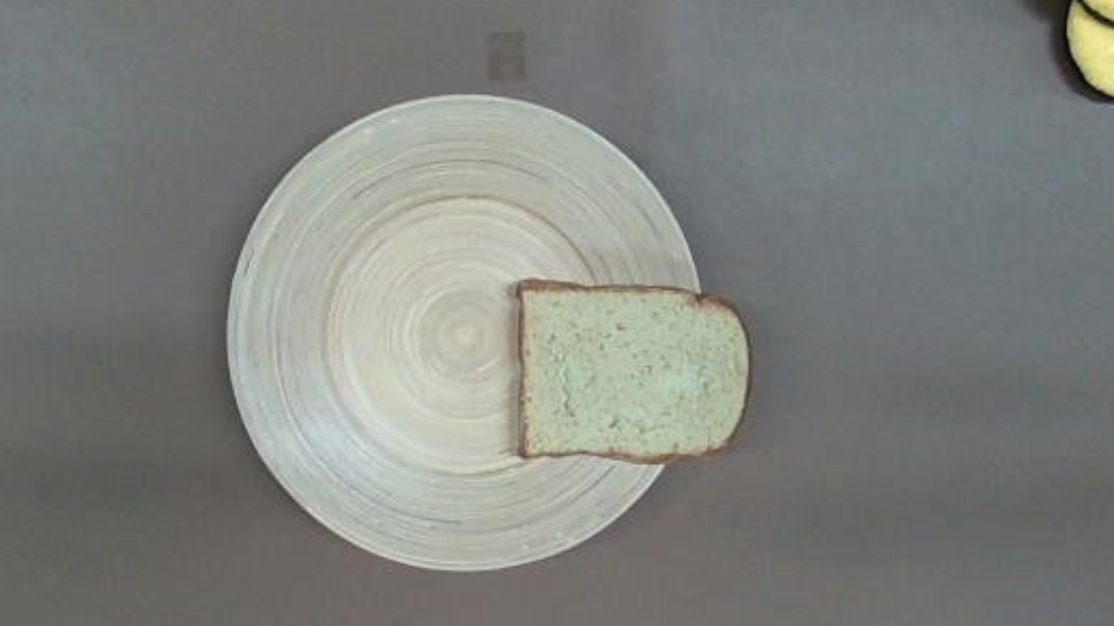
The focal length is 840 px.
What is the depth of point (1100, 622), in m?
0.609
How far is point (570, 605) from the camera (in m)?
0.605
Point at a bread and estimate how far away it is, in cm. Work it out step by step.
Pixel: (631, 368)
Edges: (520, 368), (750, 377)
Size in pixels = sqrt((750 - 520)^2 + (377 - 368)^2) = 230 px
True size: about 14.1 cm
Depth = focal length * true size / size in pixels = 840 * 14.1 / 230 = 51.5 cm
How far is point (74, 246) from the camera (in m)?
0.546
